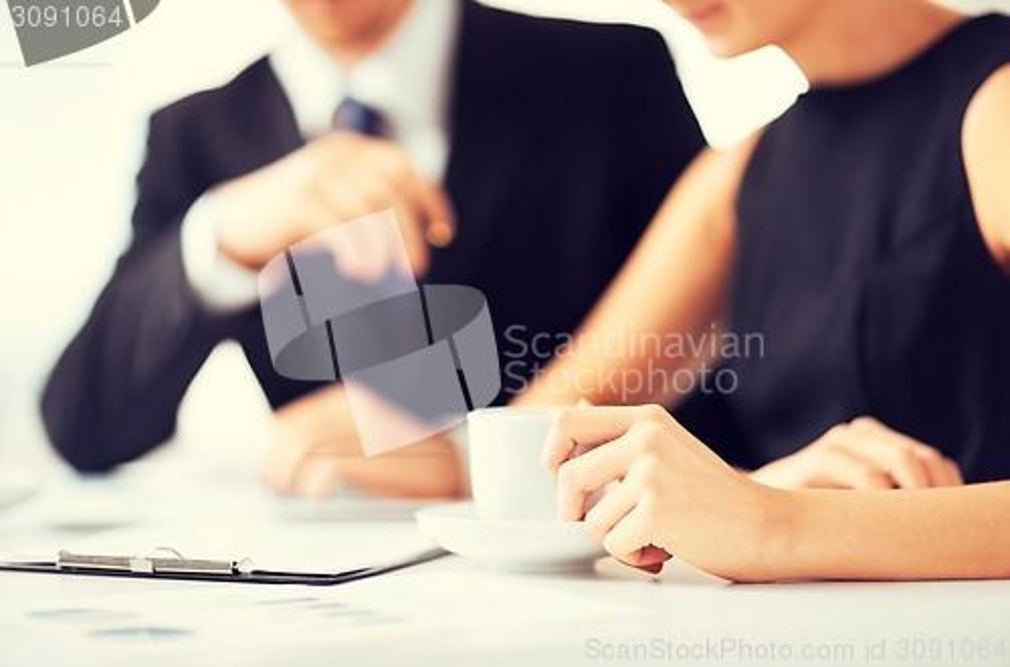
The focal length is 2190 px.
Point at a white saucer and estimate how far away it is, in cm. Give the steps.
Location: (510, 540)
Edge pixels: (419, 522), (604, 554)
Size in pixels = sqrt((604 - 419)^2 + (554 - 522)^2) = 188 px
True size ≈ 11.5 cm
Distance from the camera = focal length * true size / size in pixels = 2190 * 11.5 / 188 = 134.0 cm
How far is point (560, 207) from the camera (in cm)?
183.4
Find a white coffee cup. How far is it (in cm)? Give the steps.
Location: (512, 463)
Edge pixels: (501, 409), (520, 520)
Size in pixels = sqrt((520 - 501)^2 + (520 - 409)^2) = 113 px
True size ≈ 7.0 cm
Distance from the camera = focal length * true size / size in pixels = 2190 * 7.0 / 113 = 135.7 cm
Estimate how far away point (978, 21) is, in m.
1.80
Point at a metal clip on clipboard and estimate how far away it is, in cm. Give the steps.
Location: (152, 564)
Edge pixels: (57, 560), (253, 566)
Size in pixels = sqrt((253 - 57)^2 + (566 - 560)^2) = 196 px
True size ≈ 12.2 cm
Distance from the camera = focal length * true size / size in pixels = 2190 * 12.2 / 196 = 136.3 cm
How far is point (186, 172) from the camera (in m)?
1.90
